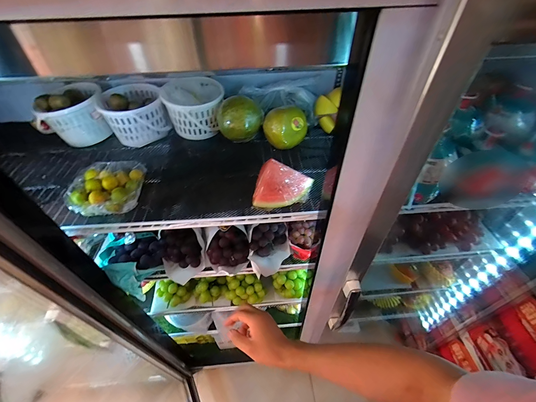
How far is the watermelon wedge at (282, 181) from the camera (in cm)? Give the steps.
Opposite edges: (256, 179), (306, 199)
Real size ≈ 11.5 cm
Size in the image = √((306 - 256)² + (199 - 179)²) = 54 px
Focal length ≈ 250 px
Distance = focal length × real size / size in the image = 250 × 11.5 / 54 = 53.2 cm
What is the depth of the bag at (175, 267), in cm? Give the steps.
Opposite edges: (203, 239), (168, 278)
Real size ≈ 13.9 cm
Size in the image = √((203 - 168)² + (278 - 239)²) = 52 px
Distance = focal length × real size / size in the image = 250 × 13.9 / 52 = 66.8 cm
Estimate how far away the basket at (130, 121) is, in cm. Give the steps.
Opposite edges: (97, 109), (159, 88)
Real size ≈ 20.0 cm
Size in the image = √((159 - 97)² + (109 - 88)²) = 65 px
Distance = focal length × real size / size in the image = 250 × 20.0 / 65 = 76.9 cm
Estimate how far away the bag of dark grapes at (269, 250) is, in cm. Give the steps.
Opposite edges: (267, 223), (267, 277)
Real size ≈ 14.3 cm
Size in the image = 277 - 223 = 54 px
Distance = focal length × real size / size in the image = 250 × 14.3 / 54 = 66.2 cm
